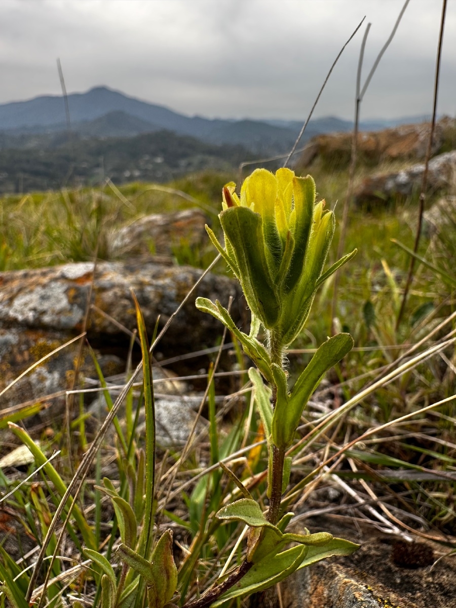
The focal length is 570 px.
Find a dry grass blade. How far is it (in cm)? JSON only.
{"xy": [97, 444], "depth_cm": 15.0}
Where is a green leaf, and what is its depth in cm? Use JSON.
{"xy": [252, 261], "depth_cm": 10.9}
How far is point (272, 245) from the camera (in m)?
0.112
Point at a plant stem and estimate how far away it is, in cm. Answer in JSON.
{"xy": [276, 451], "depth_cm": 12.2}
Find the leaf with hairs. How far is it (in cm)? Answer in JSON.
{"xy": [306, 388], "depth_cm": 11.4}
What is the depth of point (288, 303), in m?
0.115
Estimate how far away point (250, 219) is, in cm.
10.2
